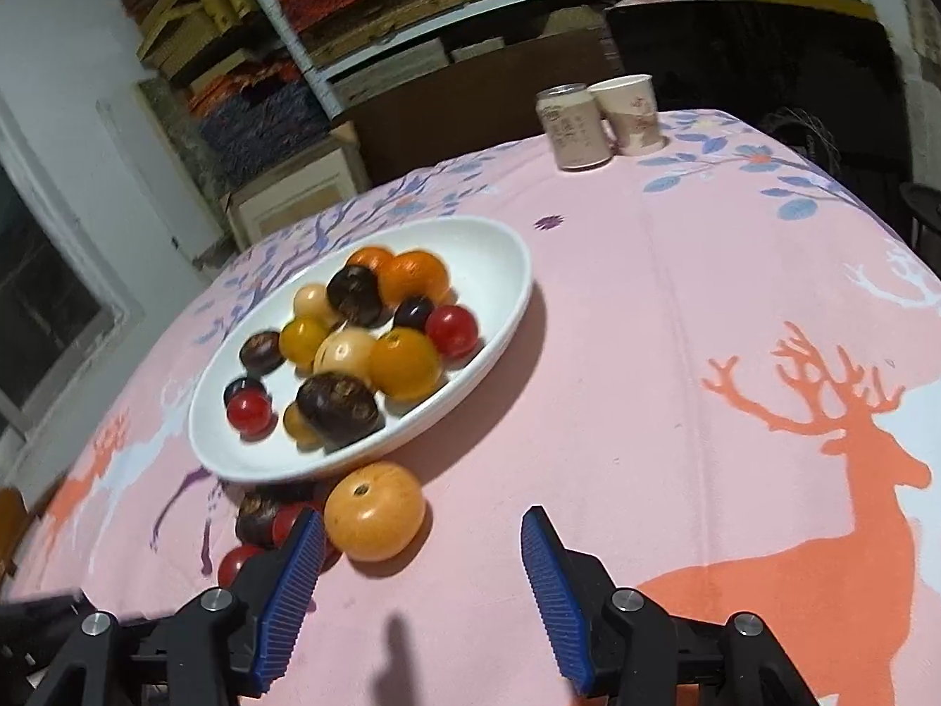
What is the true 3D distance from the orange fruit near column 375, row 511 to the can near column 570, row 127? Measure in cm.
roughly 41.1 cm

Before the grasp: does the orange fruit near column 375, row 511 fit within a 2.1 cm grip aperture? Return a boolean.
false

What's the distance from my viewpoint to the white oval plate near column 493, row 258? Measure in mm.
roughly 280 mm

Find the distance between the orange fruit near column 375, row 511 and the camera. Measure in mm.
roughly 166 mm

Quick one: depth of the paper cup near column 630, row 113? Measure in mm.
roughly 331 mm

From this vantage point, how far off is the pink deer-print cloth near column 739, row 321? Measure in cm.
roughly 17.4 cm

